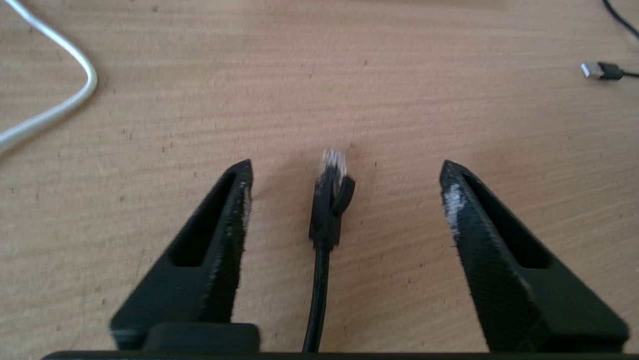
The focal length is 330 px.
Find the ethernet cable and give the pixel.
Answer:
(327,200)

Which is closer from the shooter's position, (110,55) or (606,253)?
(110,55)

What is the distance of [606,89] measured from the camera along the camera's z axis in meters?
0.287

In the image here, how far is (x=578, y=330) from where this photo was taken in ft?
0.195

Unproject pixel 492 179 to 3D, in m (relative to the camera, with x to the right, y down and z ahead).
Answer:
(0.107, -0.003, 0.200)

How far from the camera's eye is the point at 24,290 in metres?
0.110

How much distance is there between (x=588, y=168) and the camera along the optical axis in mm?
232

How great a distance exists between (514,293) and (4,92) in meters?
0.190

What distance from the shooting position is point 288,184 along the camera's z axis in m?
0.154

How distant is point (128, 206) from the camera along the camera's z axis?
0.423 feet

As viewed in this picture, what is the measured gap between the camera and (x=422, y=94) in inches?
7.99

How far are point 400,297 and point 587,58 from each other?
310mm

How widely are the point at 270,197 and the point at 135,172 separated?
0.188 feet

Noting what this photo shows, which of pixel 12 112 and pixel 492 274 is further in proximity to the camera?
pixel 12 112

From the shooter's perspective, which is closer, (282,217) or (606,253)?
(282,217)

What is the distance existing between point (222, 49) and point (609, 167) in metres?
0.283

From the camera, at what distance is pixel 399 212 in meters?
0.169

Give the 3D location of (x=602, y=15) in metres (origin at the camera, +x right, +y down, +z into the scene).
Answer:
(0.298, -0.178, 0.338)
